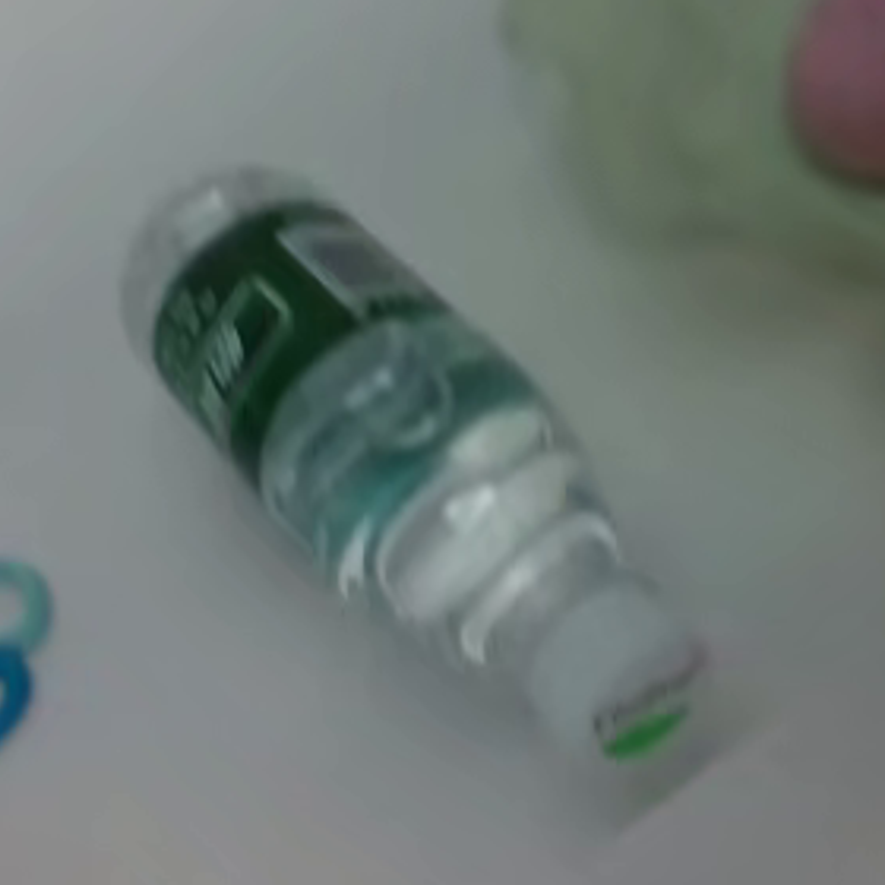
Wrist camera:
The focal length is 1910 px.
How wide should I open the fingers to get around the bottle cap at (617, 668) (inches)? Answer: Approximately 1.2in.
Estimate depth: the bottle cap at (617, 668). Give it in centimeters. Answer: Approximately 34.6cm.
